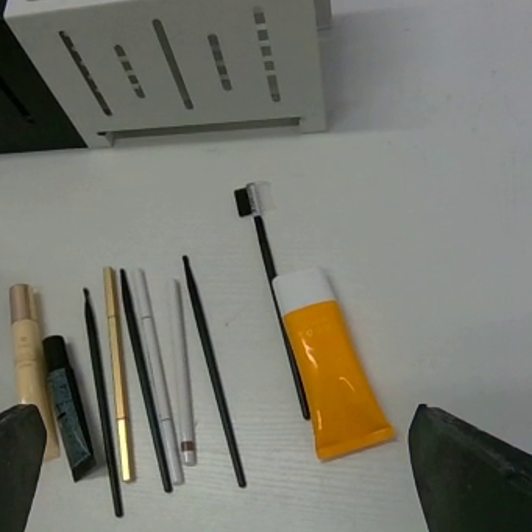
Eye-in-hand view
**Question:** Is the left half of the image free of the part of the white organizer at [181, 55]?
**Answer:** no

**Question:** Answer true or false: in the wrist camera view, the gripper is to the left of the flat orange tube at [334, 375].
**Answer:** true

**Question:** To move the white organizer at [181, 55] toward the frame edge it is already nearest, should the wrist yaw right or left?
**Answer:** right

**Question:** Looking from the bottom of the picture upward, is the brow brush at [266, 250] seen earlier than the small black tube at [66, 406]?
**Answer:** no

**Question:** Dragging the mouse pointer from the brow brush at [266, 250] to the small black tube at [66, 406] in this image, which way would it move, left or right?
**Answer:** left

**Question:** If the gripper's lateral error is its position minus the flat orange tube at [334, 375]'s, with leftward positive in the camera view, is that error negative or positive?
**Answer:** positive

